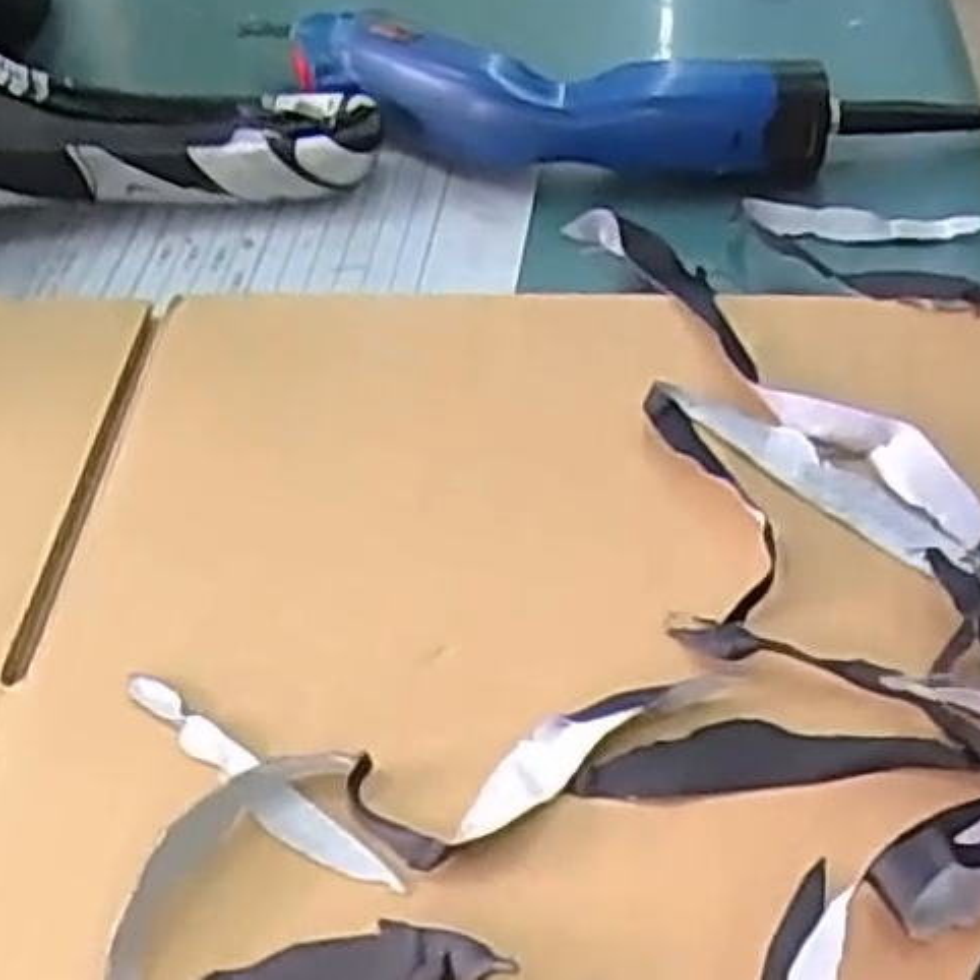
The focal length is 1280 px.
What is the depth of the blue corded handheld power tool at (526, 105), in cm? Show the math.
Opposite edges: (294, 72), (831, 131)
Physical span across the view ≈ 21.3 cm
Span in pixels = √((831 − 294)² + (131 − 72)²) = 540 px
Distance from the camera = focal length × physical span ÷ span in pixels = 1280 × 21.3 ÷ 540 = 50.5 cm
